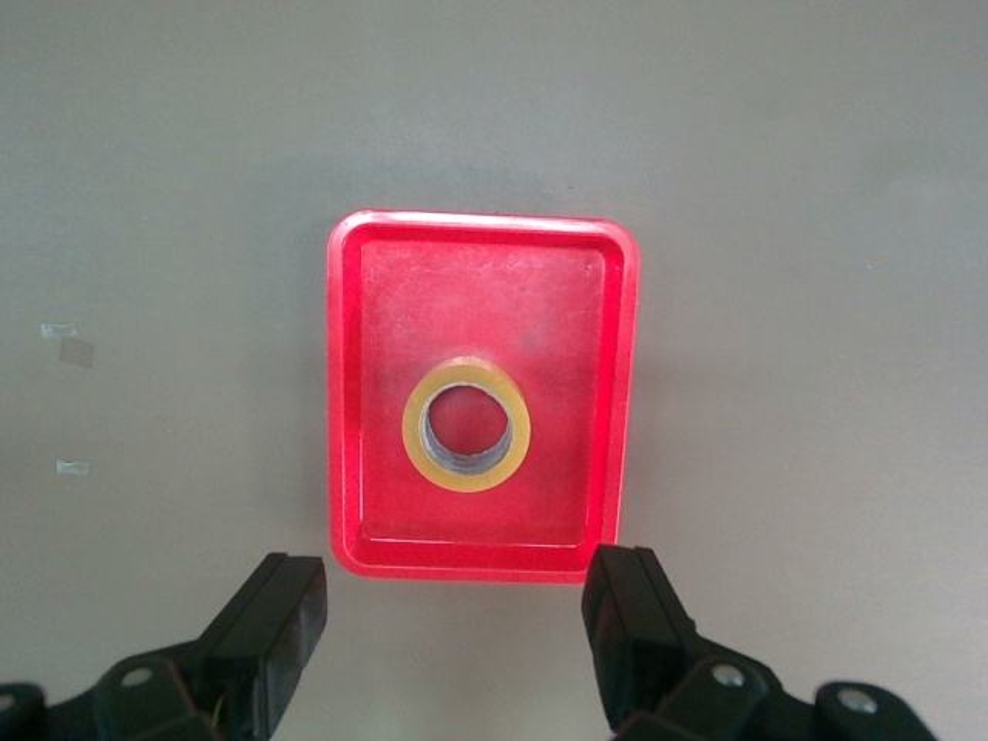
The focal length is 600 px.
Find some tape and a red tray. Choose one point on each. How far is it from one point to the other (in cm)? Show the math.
Tape: pixel (457, 471), depth ≈ 52.3 cm
Red tray: pixel (505, 309), depth ≈ 54.1 cm
Difference across the image ≈ 15.0 cm
Depth difference = 54.1 - 52.3 = 1.8 cm
Total distance = √(difference across the image² + depth difference²) = √(15.0² + 1.8²) = 15.1 cm
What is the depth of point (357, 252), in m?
0.521
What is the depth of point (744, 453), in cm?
56.7
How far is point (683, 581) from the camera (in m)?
0.591
